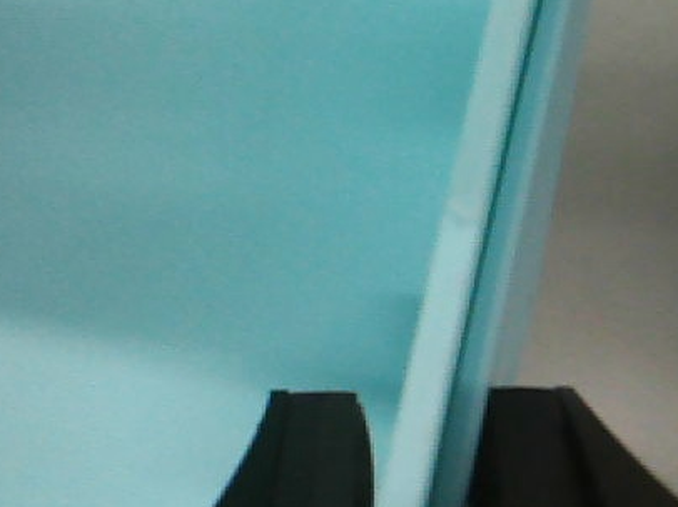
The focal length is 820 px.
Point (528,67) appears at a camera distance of 4.8 in.
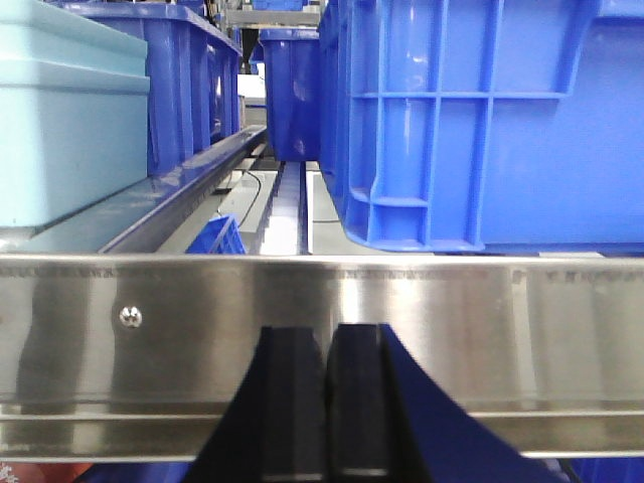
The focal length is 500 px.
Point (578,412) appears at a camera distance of 9.0 in.
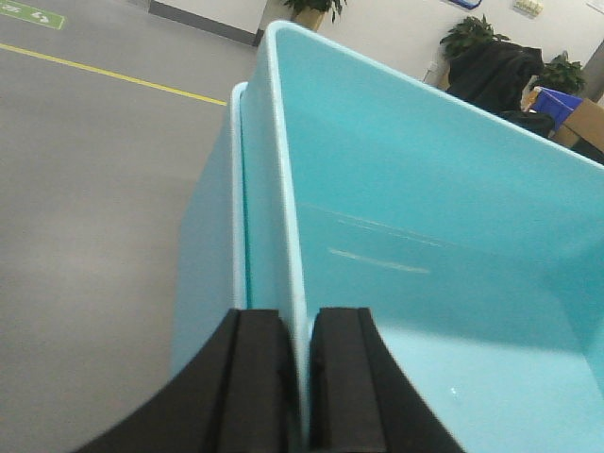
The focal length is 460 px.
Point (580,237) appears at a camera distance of 13.7 in.
